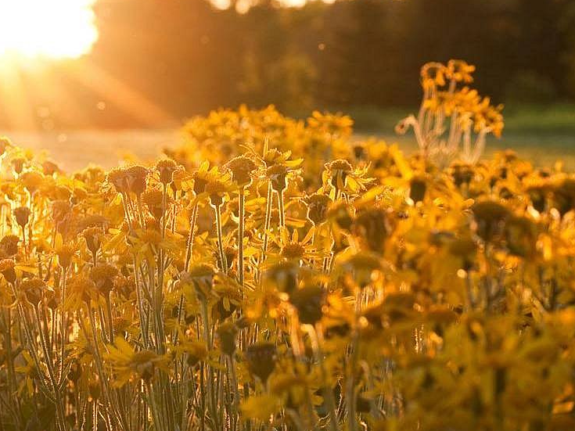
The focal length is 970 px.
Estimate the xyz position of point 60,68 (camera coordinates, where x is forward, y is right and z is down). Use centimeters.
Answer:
(3885, -929, -606)

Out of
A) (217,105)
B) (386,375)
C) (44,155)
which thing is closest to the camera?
(386,375)

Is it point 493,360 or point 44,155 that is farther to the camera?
point 44,155

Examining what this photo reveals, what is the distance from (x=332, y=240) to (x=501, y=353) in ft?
2.96

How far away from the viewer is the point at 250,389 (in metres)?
2.30

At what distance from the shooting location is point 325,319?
152 cm

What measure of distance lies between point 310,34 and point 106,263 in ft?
175

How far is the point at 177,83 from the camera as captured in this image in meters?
36.8

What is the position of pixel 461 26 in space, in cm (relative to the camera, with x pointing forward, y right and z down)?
(4099, 705, -778)

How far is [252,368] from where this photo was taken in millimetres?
1698

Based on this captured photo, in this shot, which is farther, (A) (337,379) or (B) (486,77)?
(B) (486,77)

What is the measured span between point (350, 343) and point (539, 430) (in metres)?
0.68

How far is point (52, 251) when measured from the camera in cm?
251

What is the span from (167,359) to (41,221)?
988 mm

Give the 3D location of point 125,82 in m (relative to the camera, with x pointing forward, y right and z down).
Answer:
(38.22, -6.46, -5.33)

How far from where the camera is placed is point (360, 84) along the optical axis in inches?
1610

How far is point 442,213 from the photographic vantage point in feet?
5.45

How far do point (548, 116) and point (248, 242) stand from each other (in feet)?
95.6

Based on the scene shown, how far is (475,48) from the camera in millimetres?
41158

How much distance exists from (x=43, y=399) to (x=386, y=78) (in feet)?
127

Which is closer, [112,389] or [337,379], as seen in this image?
[337,379]

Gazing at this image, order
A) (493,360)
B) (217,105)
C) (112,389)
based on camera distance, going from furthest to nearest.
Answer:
1. (217,105)
2. (112,389)
3. (493,360)

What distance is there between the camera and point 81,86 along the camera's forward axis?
1480 inches
